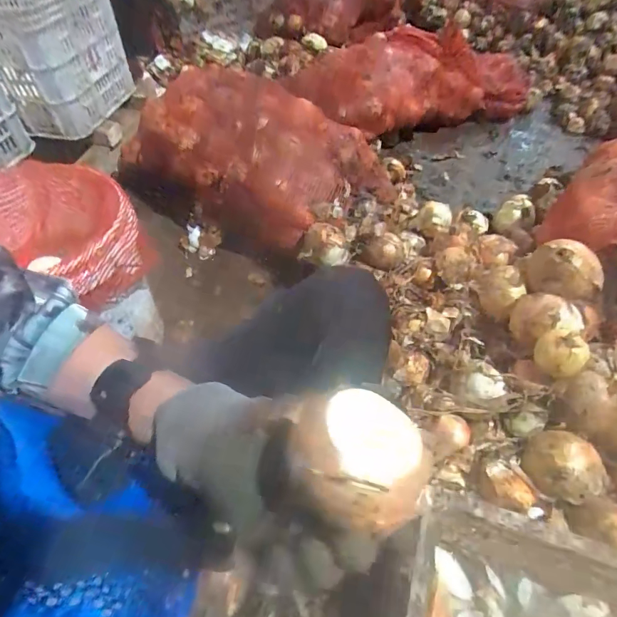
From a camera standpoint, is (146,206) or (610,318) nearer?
(610,318)

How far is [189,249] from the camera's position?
1.018m

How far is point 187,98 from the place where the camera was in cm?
99.7

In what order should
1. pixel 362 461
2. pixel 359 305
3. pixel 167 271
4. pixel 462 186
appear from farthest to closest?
pixel 462 186 > pixel 167 271 > pixel 359 305 > pixel 362 461

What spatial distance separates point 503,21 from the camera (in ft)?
5.574

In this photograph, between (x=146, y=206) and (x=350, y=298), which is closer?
(x=350, y=298)

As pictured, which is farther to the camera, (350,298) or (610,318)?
(350,298)

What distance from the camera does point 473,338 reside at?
0.731 meters

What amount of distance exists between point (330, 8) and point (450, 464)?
1722 millimetres

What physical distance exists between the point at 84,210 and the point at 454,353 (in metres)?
0.694

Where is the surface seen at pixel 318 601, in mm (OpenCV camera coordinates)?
(13, 401, 551)

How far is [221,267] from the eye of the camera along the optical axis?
0.991 meters

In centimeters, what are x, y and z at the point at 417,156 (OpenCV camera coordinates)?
(35.3, -49.4, 131.2)

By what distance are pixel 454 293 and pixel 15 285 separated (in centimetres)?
69.9

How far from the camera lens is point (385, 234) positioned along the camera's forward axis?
875 millimetres

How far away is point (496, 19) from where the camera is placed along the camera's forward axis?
1.714 m

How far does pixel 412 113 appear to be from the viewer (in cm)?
122.3

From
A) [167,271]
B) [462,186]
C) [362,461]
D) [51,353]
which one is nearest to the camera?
[362,461]

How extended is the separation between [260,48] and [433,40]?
0.626 meters

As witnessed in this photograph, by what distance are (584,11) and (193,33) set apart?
1.583 metres

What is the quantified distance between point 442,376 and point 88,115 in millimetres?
1043

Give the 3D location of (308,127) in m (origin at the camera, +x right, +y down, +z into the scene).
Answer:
(0.001, -0.398, 0.890)

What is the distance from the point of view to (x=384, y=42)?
121.2 cm
